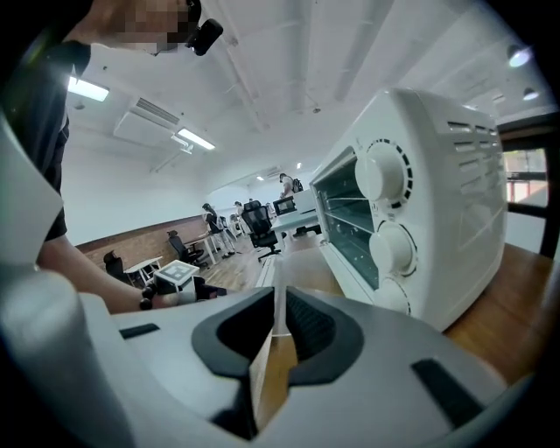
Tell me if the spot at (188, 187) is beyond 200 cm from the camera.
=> yes
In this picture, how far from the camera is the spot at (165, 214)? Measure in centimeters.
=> 268.7 cm
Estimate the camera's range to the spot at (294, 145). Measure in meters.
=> 3.669 m
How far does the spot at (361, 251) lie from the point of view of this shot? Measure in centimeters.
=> 33.0 cm
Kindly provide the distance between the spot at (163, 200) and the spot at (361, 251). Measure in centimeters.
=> 400.3 cm
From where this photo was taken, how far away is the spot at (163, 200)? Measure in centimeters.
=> 267.0 cm
